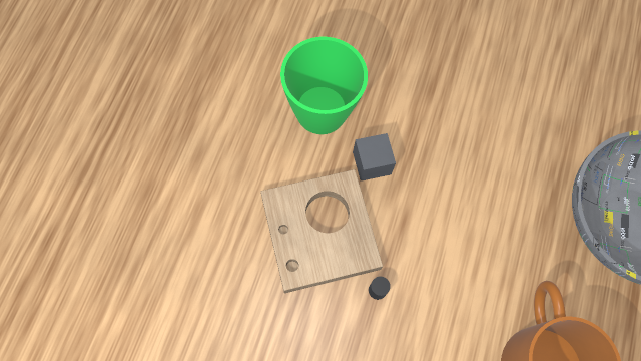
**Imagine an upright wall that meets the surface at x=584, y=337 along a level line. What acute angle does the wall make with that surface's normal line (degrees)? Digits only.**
90

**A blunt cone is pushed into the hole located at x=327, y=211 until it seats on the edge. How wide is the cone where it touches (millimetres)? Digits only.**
44

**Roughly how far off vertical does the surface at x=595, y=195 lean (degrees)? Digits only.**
61

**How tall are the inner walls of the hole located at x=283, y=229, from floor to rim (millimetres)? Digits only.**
7

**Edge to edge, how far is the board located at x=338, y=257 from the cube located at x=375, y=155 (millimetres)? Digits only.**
5

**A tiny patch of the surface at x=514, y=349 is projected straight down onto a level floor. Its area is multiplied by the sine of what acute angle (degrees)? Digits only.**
0

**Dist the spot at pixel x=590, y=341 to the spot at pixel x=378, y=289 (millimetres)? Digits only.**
194

